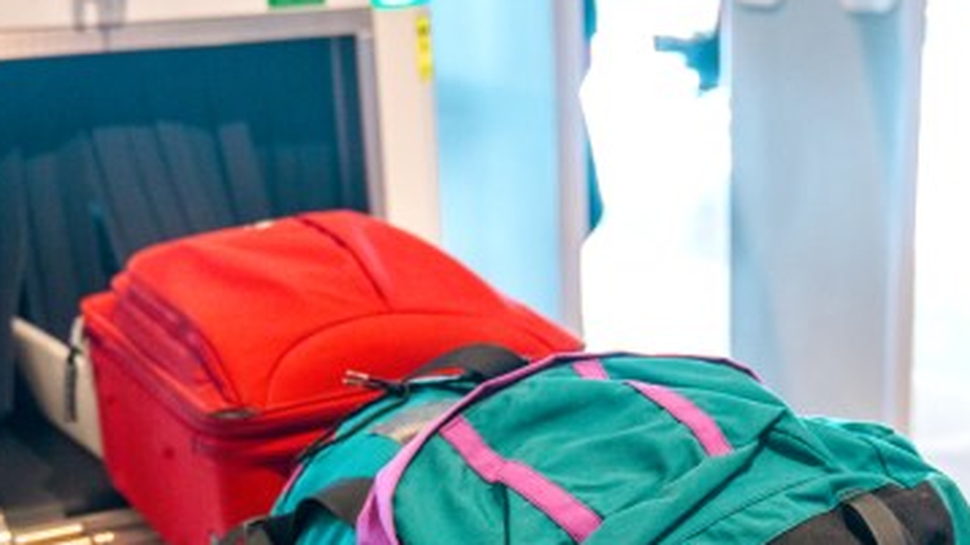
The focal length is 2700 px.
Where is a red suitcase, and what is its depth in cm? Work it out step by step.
Pixel: (269, 353)
Opposite edges: (107, 429), (464, 267)
Apparent size = √((464 − 107)² + (429 − 267)²) = 392 px
True size ≈ 31.5 cm
Distance = focal length × true size / apparent size = 2700 × 31.5 / 392 = 217.0 cm
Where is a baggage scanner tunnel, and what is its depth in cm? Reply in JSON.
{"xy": [60, 220], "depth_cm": 269.1}
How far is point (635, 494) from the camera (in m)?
1.68
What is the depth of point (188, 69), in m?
2.74
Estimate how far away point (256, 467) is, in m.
2.08
